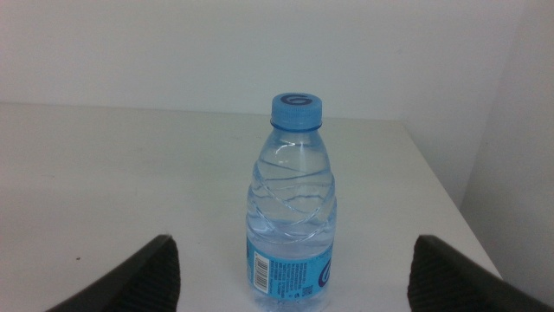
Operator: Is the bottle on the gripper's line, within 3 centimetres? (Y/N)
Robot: N
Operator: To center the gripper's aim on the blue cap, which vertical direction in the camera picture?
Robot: up
